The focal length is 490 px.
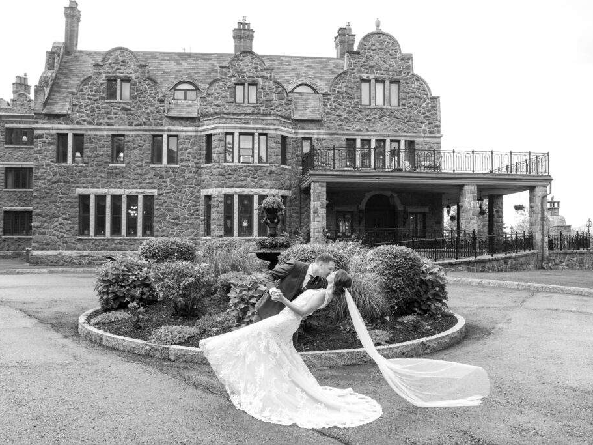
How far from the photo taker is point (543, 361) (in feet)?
23.5

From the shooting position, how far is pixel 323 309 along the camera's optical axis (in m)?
8.83

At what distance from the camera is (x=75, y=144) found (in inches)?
1013

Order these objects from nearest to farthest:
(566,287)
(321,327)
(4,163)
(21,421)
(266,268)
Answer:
1. (21,421)
2. (321,327)
3. (266,268)
4. (566,287)
5. (4,163)

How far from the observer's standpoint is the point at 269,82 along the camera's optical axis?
25.4 m

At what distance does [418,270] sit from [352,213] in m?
16.9

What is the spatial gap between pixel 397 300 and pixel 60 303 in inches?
320

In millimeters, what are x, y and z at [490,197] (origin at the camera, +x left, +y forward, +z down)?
(-11261, 28584, -1473)

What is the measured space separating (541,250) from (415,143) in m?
8.31

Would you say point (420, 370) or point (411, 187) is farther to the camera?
point (411, 187)

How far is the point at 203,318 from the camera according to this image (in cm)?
864

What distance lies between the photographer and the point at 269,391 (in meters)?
5.02

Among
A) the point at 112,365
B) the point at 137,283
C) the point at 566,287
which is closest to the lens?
the point at 112,365

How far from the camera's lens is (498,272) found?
806 inches

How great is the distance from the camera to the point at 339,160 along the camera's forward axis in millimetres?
25426

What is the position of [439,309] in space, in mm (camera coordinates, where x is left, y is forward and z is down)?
(-2749, 9451, 1662)

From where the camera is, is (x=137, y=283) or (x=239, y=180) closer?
(x=137, y=283)

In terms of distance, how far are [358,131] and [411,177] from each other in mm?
4879

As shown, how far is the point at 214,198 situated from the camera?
24586mm

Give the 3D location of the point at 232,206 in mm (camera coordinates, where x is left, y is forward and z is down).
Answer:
(3181, 24541, -779)

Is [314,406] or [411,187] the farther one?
[411,187]

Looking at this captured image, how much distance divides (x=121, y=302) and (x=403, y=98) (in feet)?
68.3

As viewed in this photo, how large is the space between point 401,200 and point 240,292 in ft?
65.5
